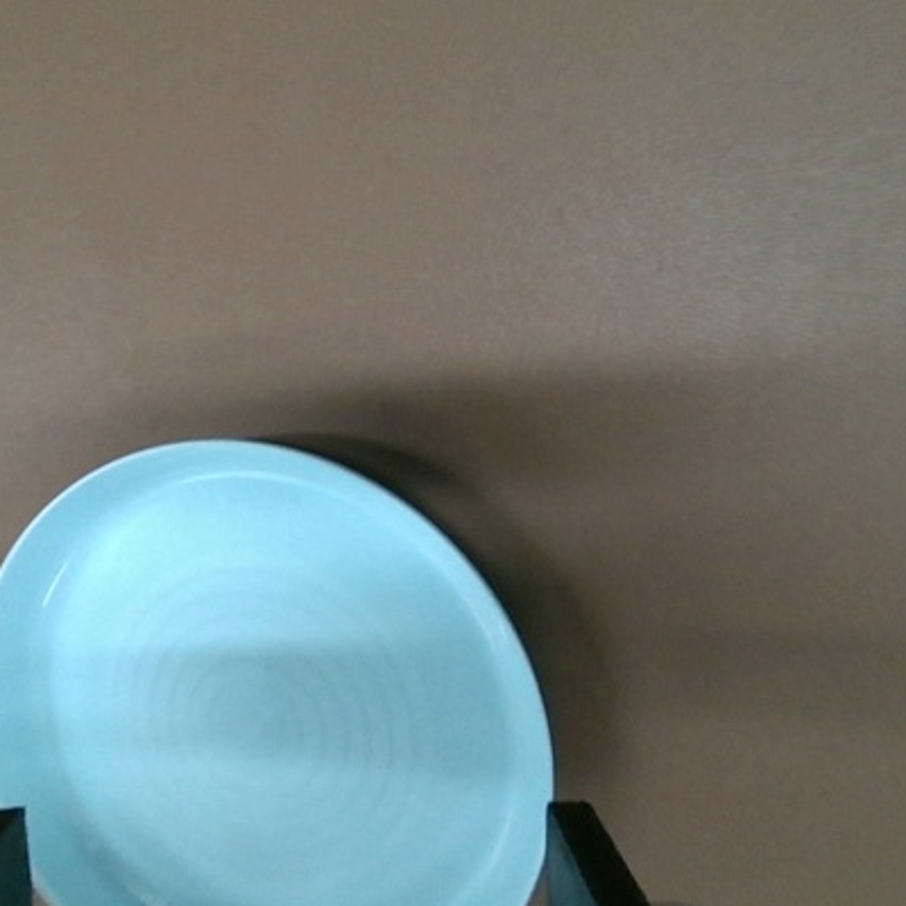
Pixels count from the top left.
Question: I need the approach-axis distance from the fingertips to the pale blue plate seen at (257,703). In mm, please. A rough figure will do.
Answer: 114 millimeters

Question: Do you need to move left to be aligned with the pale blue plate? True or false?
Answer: True

